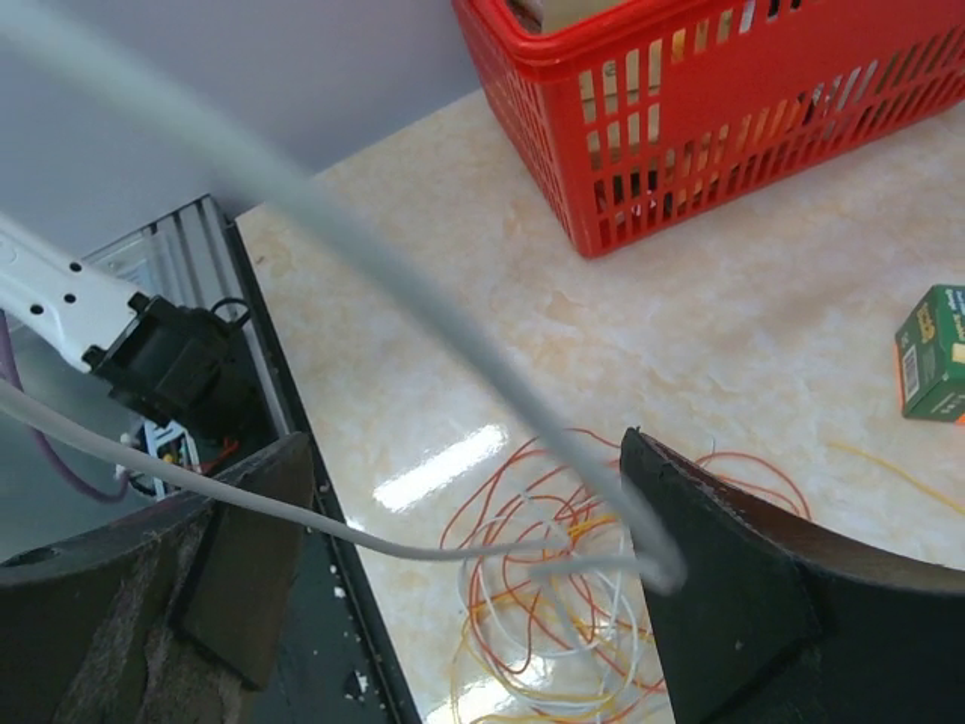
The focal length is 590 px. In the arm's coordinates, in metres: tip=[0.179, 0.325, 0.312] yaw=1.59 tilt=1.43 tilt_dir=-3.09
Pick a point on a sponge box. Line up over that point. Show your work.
Sponge box: at (929, 340)
Where the gripper would land: (558, 624)
Offset right in the picture: about 0.260 m
Offset up in the picture: about 0.157 m
Picture right, in the arm's axes = (cos(yaw), sin(yaw)) = (cos(1.59), sin(1.59)) = (-0.019, 1.000)
Picture up, in the arm's axes = (-sin(yaw), cos(yaw)) = (-1.000, -0.019)
Move = offset right * picture right + offset up * picture up = 0.260 * (-0.019, 1.000) + 0.157 * (-1.000, -0.019) = (-0.162, 0.257) m
New position = tip + move = (0.179, 0.325) + (-0.162, 0.257) = (0.017, 0.582) m
Length of the move = sqrt((-0.162)^2 + 0.257^2) = 0.304 m
Lined up already (within 0.02 m)? 0.304 >= 0.02, so no
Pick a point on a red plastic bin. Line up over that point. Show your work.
Red plastic bin: at (649, 113)
Where the gripper would land: (558, 624)
Offset right in the picture: about 0.095 m
Offset up in the picture: about 0.295 m
Picture right, in the arm's axes = (cos(yaw), sin(yaw)) = (cos(1.59), sin(1.59)) = (-0.019, 1.000)
Picture up, in the arm's axes = (-sin(yaw), cos(yaw)) = (-1.000, -0.019)
Move = offset right * picture right + offset up * picture up = 0.095 * (-0.019, 1.000) + 0.295 * (-1.000, -0.019) = (-0.297, 0.089) m
New position = tip + move = (0.179, 0.325) + (-0.297, 0.089) = (-0.118, 0.414) m
Length of the move = sqrt((-0.297)^2 + 0.089^2) = 0.310 m
Lined up already (within 0.02 m)? 0.310 >= 0.02, so no
